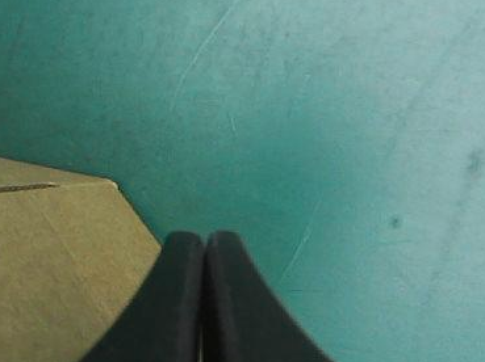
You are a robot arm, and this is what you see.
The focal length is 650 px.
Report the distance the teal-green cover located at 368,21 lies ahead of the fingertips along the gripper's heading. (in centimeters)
15.1 cm
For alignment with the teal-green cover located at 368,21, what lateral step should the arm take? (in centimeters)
right: 6.7 cm
